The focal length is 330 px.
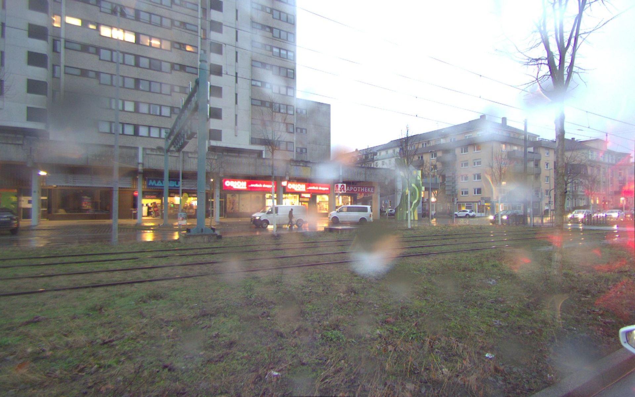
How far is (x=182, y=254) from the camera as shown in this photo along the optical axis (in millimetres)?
8949

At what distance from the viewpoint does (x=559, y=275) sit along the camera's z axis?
6.62 metres

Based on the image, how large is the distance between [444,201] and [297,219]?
51989mm

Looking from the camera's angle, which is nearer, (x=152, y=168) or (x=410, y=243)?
(x=410, y=243)

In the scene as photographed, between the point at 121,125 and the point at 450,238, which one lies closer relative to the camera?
the point at 450,238

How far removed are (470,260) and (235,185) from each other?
2983cm

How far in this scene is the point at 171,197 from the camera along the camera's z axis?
138 feet

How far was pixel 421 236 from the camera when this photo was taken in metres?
14.5

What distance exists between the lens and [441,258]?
8742 millimetres

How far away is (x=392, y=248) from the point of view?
10407mm

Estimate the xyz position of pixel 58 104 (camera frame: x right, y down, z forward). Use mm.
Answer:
(-29441, -10417, 36596)

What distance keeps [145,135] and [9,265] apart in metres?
38.0

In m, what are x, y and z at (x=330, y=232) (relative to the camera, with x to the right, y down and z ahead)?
(0.53, 1.51, 16.19)

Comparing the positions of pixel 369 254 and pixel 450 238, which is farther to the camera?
pixel 450 238

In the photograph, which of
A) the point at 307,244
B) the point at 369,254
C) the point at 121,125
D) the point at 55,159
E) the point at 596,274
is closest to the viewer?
the point at 596,274

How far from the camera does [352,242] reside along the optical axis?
12.4 meters

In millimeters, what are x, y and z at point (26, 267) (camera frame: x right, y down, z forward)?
(-6262, 1355, 6944)

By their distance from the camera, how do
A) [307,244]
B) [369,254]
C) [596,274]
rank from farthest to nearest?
[307,244] → [369,254] → [596,274]

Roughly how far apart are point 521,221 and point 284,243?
24613 mm

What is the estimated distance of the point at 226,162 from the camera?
32.9 m

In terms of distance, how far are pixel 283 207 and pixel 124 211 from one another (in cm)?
1817

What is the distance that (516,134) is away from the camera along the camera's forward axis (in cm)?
6854

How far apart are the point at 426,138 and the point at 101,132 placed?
210ft
